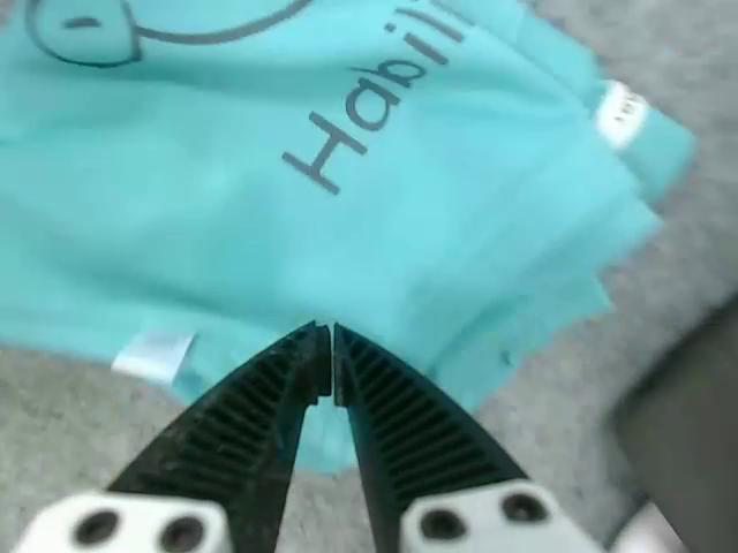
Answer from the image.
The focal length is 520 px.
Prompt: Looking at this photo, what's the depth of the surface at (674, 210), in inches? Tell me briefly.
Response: Seen from the camera, the surface at (674, 210) lies at a depth of 6.4 in.

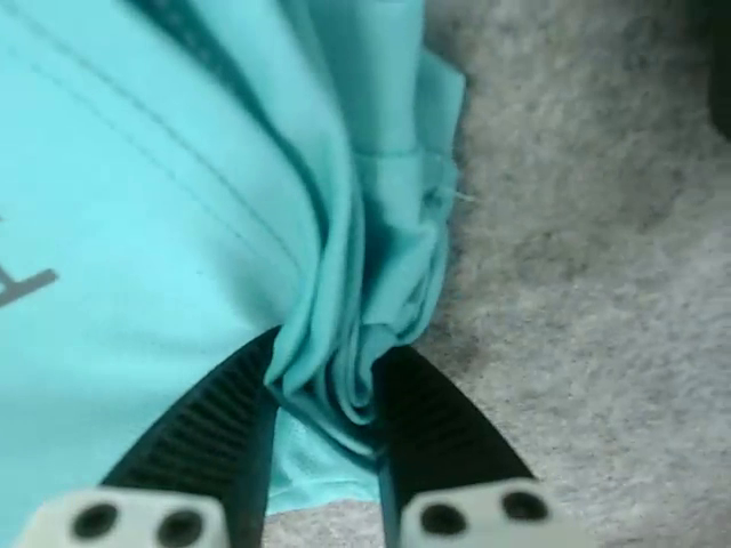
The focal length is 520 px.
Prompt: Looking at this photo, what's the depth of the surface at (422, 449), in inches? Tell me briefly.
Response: Seen from the camera, the surface at (422, 449) lies at a depth of 3.5 in.

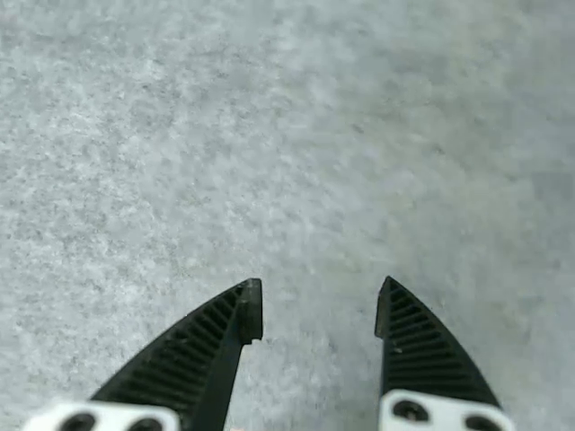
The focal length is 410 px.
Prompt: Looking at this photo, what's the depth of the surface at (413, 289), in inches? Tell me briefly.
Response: Seen from the camera, the surface at (413, 289) lies at a depth of 9.0 in.

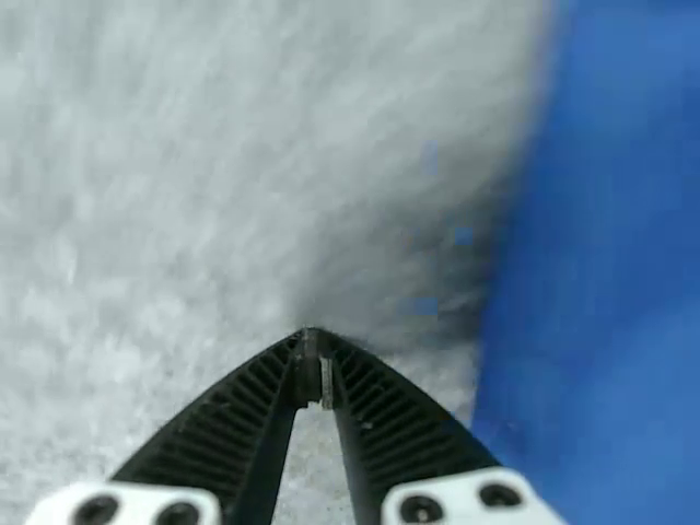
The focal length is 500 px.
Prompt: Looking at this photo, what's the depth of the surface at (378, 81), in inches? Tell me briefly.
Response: Seen from the camera, the surface at (378, 81) lies at a depth of 3.6 in.

